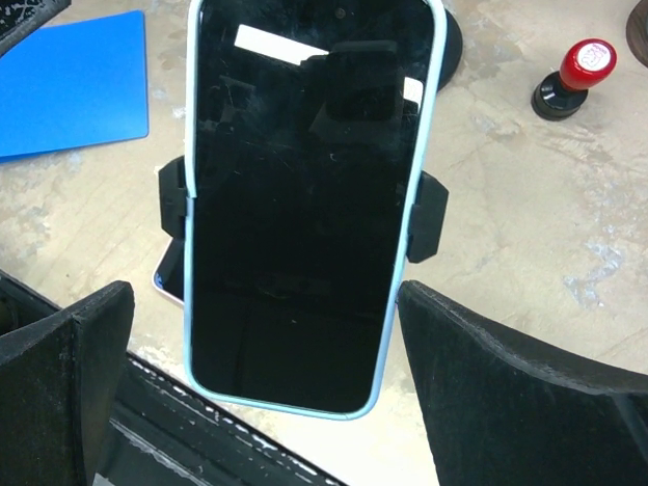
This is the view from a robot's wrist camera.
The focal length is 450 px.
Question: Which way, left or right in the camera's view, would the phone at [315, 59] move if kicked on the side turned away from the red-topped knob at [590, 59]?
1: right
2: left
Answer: 1: right

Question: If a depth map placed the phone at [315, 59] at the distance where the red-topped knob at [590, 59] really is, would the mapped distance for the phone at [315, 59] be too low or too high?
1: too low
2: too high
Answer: 2: too high

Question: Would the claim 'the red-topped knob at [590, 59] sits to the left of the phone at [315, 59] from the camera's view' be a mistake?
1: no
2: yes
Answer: 2: yes

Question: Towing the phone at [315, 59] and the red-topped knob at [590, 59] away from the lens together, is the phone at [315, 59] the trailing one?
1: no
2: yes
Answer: 2: yes

